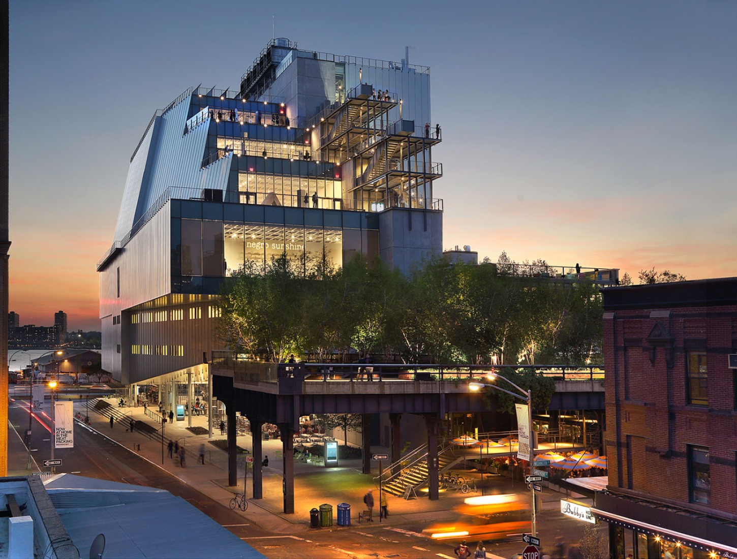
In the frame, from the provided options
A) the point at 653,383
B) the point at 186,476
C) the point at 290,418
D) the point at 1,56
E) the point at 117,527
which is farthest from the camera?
the point at 186,476

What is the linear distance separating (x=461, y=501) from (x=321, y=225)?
42088mm

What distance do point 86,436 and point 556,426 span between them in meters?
49.9

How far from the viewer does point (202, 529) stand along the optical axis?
16812 millimetres

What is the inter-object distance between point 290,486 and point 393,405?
726 cm

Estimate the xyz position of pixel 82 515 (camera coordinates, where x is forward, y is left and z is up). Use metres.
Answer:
(18.75, 7.25, -5.99)

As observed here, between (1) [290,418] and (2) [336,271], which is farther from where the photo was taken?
(2) [336,271]

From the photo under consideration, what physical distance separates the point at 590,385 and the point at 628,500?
57.7 feet

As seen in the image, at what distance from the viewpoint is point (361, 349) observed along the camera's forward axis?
196 feet

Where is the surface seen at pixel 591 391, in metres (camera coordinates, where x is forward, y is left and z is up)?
(45.78, -13.80, -6.94)

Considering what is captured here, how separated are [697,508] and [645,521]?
2.46 m

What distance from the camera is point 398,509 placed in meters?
41.2

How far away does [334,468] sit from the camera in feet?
186

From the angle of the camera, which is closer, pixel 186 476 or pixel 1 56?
pixel 1 56

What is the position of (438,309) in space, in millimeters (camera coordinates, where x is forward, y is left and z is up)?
(55469, -5281, -2231)

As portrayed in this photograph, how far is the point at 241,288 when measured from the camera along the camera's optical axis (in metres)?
59.4

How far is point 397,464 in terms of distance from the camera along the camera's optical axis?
49.3 meters

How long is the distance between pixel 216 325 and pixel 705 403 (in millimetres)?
49601

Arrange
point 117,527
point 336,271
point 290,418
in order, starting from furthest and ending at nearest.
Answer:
point 336,271 > point 290,418 > point 117,527

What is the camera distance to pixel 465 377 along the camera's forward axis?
147 feet

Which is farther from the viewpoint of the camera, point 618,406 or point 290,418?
point 290,418

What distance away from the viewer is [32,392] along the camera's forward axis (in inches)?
2643

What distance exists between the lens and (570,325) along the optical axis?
210 ft
